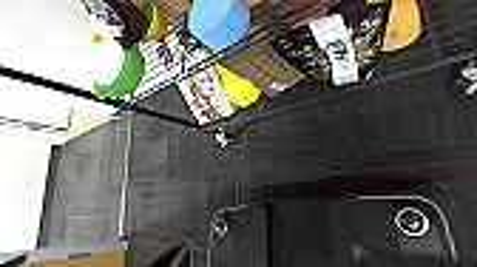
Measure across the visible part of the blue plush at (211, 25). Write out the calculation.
Physical size: about 12.5 cm
Opposite edges: (188, 25), (248, 25)
Size in pixels = 248 - 188 = 60 px
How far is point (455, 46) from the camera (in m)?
0.733
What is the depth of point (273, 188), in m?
1.061
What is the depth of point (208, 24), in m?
0.477
